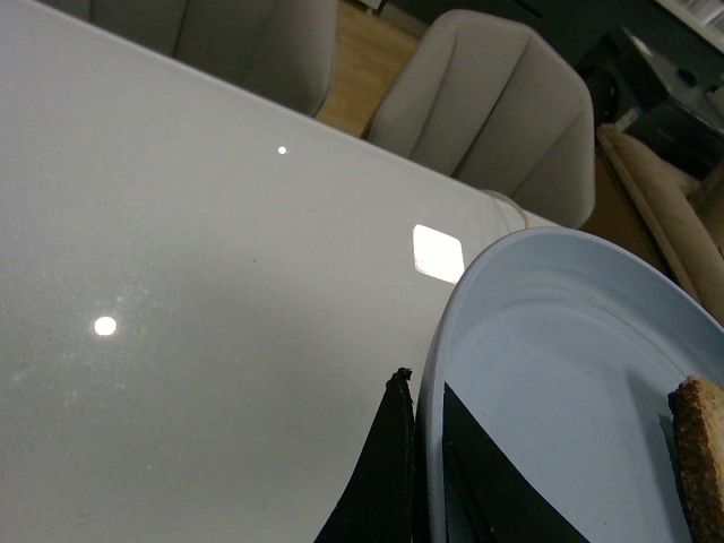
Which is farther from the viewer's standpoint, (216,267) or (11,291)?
(216,267)

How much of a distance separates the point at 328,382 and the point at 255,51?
1.775 feet

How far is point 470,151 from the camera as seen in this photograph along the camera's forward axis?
87.1 centimetres

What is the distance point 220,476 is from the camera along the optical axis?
32.0 cm

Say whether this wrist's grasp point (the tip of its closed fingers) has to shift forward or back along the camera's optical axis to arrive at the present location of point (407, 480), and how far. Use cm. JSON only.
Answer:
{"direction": "back", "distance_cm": 3.4}

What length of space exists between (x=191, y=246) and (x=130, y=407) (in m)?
0.157

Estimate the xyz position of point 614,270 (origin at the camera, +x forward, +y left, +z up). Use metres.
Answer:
(0.168, -0.094, 0.002)

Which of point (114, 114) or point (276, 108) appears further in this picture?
point (276, 108)

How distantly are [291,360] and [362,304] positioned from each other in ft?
0.356

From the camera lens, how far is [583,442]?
0.455 ft

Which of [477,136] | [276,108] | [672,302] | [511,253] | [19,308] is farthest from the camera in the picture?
[477,136]

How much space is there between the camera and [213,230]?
1.442 ft

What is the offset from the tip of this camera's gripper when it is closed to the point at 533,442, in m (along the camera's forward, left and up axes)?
(0.027, -0.040, -0.026)

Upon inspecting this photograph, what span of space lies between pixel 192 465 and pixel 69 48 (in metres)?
0.465

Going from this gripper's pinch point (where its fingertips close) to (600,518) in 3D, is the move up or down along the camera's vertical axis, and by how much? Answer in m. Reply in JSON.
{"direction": "down", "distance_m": 0.047}

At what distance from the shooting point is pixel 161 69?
1.765 ft

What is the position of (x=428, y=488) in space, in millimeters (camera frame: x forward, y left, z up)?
(76, -11, -36)

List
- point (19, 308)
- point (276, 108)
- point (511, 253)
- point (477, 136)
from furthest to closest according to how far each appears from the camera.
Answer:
1. point (477, 136)
2. point (276, 108)
3. point (19, 308)
4. point (511, 253)

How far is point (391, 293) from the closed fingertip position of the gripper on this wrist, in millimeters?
406

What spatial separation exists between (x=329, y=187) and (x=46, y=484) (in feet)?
1.319

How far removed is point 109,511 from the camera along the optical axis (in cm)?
28.0

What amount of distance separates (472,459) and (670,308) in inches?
5.83

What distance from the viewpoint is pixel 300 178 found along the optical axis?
0.544 meters

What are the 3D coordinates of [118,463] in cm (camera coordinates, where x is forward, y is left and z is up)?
(29.6, 16.2, -12.3)

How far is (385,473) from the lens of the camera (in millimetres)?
68

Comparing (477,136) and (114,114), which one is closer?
(114,114)

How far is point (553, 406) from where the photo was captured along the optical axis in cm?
14.1
